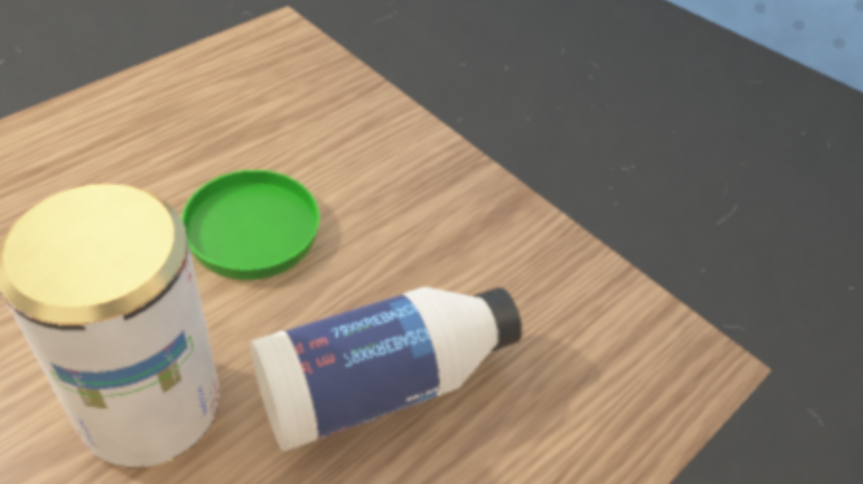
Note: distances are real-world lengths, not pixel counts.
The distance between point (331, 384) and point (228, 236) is 14 centimetres.
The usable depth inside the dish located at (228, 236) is 1 centimetre.
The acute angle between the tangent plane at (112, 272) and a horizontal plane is 0°.
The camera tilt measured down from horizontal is 49°.
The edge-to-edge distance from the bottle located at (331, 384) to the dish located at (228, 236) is 6 centimetres.
